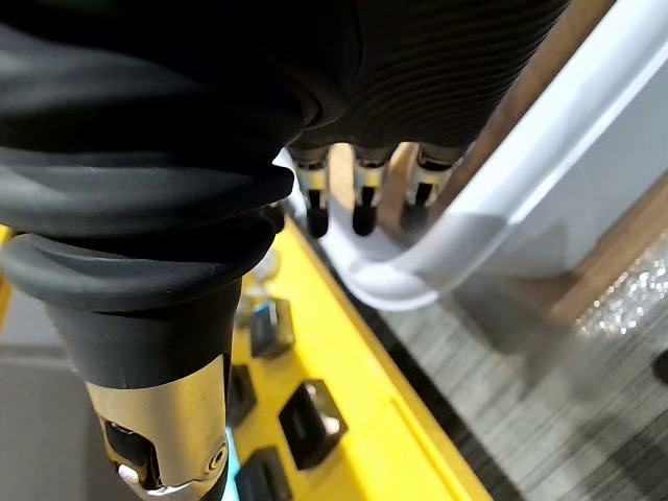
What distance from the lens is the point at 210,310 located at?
68 mm

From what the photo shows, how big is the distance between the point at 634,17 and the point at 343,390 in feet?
1.874

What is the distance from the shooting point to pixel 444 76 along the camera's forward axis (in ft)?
0.215

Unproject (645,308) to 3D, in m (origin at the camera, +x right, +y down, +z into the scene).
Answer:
(0.456, 0.064, 0.443)

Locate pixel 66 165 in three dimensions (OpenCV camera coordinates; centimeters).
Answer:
(-3.6, -1.4, 4.4)

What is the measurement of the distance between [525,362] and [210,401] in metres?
0.591

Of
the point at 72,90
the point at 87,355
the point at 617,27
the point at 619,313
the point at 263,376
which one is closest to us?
the point at 72,90

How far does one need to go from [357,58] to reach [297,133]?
18 millimetres

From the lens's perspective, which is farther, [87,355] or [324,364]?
[324,364]

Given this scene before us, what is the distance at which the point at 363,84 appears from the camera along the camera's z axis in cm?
6.8

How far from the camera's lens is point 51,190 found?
0.044 meters

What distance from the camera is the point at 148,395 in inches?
2.83

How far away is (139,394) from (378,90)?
0.087 meters

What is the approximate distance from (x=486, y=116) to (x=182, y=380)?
9.7 cm

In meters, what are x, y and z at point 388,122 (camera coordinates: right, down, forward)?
(0.016, -0.036, 0.080)

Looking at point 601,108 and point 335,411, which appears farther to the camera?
point 335,411

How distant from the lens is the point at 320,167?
0.424 feet

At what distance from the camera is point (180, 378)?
0.238ft

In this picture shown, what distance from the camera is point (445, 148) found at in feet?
0.305

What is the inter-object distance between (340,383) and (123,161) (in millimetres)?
590

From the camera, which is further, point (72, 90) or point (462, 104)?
point (462, 104)

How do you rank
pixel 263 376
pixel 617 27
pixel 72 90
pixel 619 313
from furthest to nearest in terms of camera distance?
1. pixel 263 376
2. pixel 619 313
3. pixel 617 27
4. pixel 72 90

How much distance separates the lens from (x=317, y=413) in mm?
552
